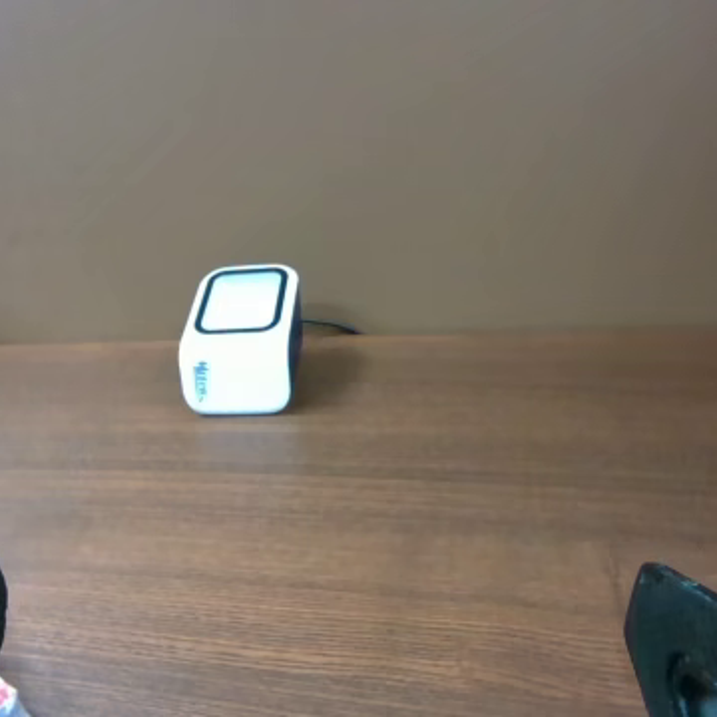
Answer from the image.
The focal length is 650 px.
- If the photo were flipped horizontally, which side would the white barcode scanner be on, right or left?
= right
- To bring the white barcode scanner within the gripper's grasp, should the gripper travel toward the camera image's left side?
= yes
